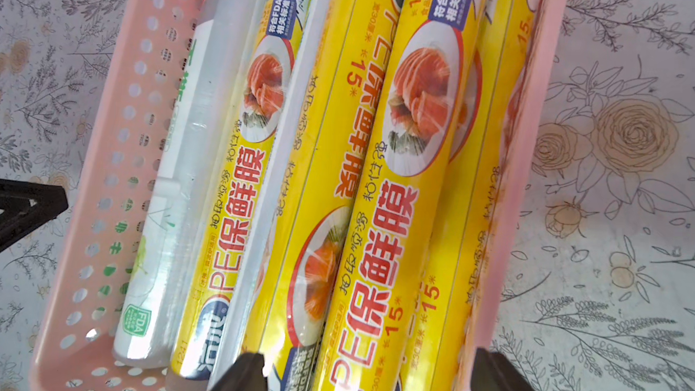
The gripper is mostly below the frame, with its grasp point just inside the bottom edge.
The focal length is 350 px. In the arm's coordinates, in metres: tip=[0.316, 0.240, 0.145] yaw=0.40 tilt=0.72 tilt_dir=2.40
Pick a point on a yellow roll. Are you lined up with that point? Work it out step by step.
Yellow roll: pixel (413, 139)
Going straight down, the gripper lands at: (429, 315)
Offset right in the image ≈ -0.001 m
Offset up in the image ≈ 0.078 m
Image right, in the arm's axes = (cos(yaw), sin(yaw)) = (cos(0.40), sin(0.40)) = (0.921, 0.389)
Image up, in the arm's axes = (-sin(yaw), cos(yaw)) = (-0.389, 0.921)
Move = offset right × image right + offset up × image up = -0.001 × (0.921, 0.389) + 0.078 × (-0.389, 0.921) = (-0.031, 0.071) m
Goal = tip + move = (0.316, 0.240) + (-0.031, 0.071) = (0.285, 0.311) m
Distance to move = √((-0.031)² + 0.071²) = 0.077 m
Lined up (within 0.02 m)? 0.077 ≥ 0.02, so no
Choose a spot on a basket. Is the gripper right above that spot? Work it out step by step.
Basket: pixel (527, 112)
Going straight down, the gripper lands at: (429, 315)
Offset right in the image ≈ 0.048 m
Offset up in the image ≈ 0.081 m
Image right, in the arm's axes = (cos(yaw), sin(yaw)) = (cos(0.40), sin(0.40)) = (0.921, 0.389)
Image up, in the arm's axes = (-sin(yaw), cos(yaw)) = (-0.389, 0.921)
Move = offset right × image right + offset up × image up = 0.048 × (0.921, 0.389) + 0.081 × (-0.389, 0.921) = (0.013, 0.093) m
Goal = tip + move = (0.316, 0.240) + (0.013, 0.093) = (0.329, 0.333) m
Distance to move = √(0.013² + 0.093²) = 0.094 m
Lined up (within 0.02 m)? 0.094 ≥ 0.02, so no
